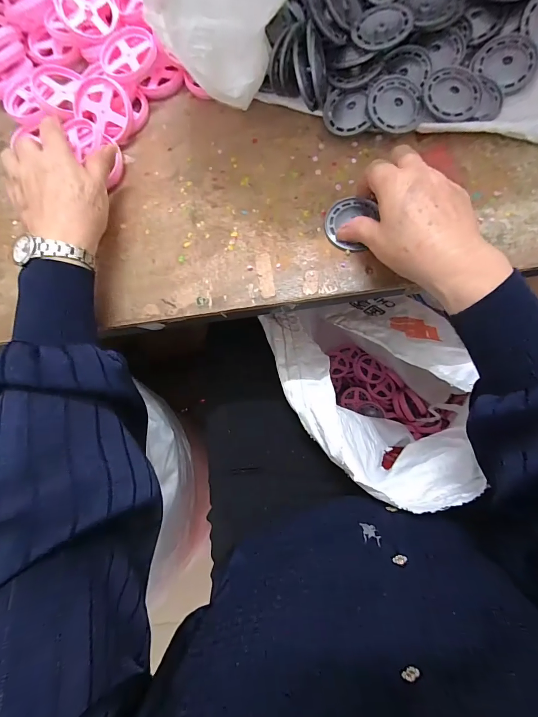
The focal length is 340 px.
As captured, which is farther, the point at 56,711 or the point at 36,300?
the point at 36,300

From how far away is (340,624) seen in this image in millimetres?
243

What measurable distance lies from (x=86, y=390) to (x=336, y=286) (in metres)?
0.236

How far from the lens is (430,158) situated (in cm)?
35.7

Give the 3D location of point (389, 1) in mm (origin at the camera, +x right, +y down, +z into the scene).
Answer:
(126, -375, 360)

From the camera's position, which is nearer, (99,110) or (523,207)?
(523,207)

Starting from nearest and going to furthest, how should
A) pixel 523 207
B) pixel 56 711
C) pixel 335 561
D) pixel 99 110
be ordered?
1. pixel 56 711
2. pixel 335 561
3. pixel 523 207
4. pixel 99 110

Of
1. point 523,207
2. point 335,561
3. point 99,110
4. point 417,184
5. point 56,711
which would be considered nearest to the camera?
point 56,711

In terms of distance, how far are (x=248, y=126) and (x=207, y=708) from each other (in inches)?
19.59

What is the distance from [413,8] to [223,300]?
355 millimetres

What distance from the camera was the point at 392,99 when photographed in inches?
13.42

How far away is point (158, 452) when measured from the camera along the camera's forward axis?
413 mm

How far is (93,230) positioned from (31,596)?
10.90 inches

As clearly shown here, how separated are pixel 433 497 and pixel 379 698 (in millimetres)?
192

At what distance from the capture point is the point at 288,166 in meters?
0.367

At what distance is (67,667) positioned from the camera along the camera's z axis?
0.177 m

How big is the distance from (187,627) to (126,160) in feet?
1.495

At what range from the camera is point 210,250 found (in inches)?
13.81

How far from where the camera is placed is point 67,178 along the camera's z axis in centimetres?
30.6

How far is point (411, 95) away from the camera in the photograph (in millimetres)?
344

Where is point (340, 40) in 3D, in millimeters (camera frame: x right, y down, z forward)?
(73, -326, 351)

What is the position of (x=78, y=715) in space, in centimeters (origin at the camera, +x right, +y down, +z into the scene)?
(-9.1, 17.1, 16.4)

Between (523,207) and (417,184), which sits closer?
(417,184)
